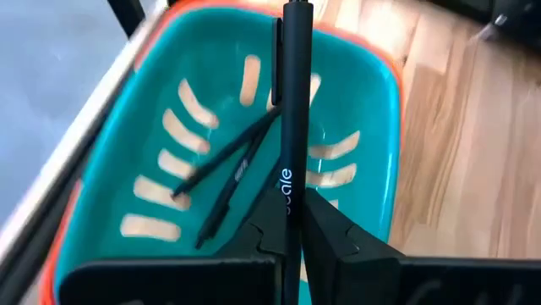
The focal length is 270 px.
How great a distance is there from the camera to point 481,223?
0.26 metres

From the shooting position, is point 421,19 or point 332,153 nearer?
point 332,153

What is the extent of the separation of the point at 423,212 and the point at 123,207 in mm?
254

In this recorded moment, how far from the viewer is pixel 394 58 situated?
12.05 inches

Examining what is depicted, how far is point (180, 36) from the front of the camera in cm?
18.1

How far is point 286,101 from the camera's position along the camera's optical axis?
9.3 centimetres

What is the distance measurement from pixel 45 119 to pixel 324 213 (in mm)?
1410

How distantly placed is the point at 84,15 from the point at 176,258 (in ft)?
5.40

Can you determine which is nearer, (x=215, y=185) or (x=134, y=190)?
(x=134, y=190)

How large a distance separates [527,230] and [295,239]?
11.68 inches

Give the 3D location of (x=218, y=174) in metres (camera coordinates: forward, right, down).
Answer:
(0.246, -0.048, 0.017)

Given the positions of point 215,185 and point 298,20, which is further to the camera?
point 215,185

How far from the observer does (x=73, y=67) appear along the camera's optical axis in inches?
46.76

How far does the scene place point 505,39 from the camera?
0.32 meters

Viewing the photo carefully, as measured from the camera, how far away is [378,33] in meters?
0.31

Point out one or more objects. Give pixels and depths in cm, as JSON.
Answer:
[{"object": "barrel", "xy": [287, 191], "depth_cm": 9.7}, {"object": "black pen", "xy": [292, 102], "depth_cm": 9.2}]

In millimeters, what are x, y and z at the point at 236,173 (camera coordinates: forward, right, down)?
(245, -32, 16)

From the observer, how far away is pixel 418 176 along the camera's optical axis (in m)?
0.27
